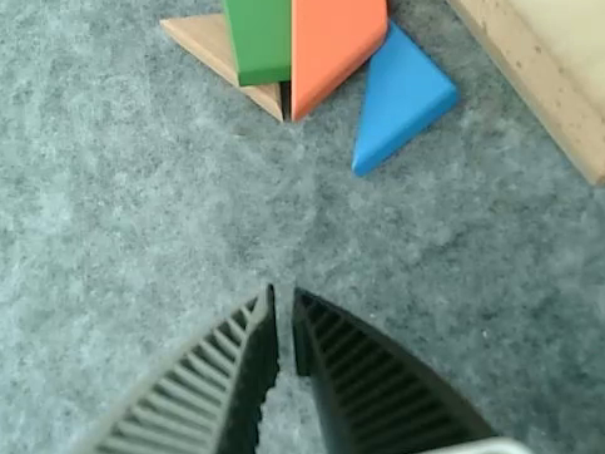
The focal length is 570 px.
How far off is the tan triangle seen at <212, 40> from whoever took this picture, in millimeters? 153 millimeters or so.
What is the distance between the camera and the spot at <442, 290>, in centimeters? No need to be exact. 14 centimeters.
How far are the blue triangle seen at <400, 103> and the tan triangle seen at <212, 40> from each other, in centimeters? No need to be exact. It comes to 5 centimeters.
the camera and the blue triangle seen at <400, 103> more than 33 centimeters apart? no
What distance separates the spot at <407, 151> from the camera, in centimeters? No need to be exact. Its depth is about 14 centimeters.
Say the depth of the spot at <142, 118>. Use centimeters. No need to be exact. 16 centimeters or so.
